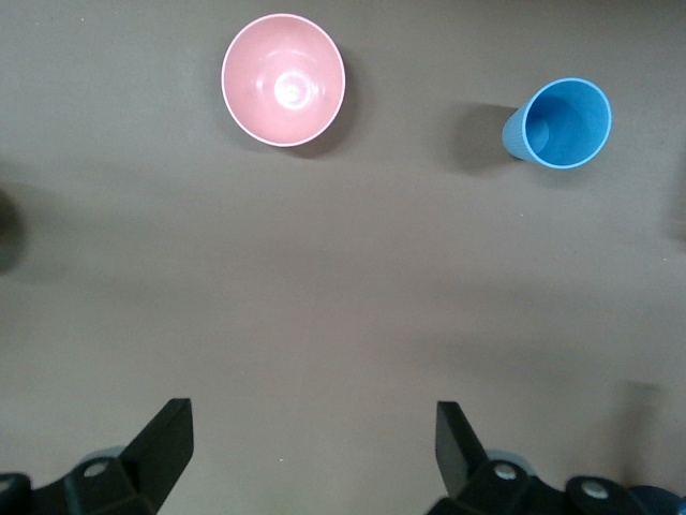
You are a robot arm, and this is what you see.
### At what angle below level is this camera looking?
about 78 degrees

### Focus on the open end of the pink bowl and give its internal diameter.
about 5 in

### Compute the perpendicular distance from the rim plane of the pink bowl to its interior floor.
about 2 in

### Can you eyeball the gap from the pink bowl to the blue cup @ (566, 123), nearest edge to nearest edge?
about 7 in

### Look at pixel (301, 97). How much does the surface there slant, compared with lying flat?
about 5 degrees

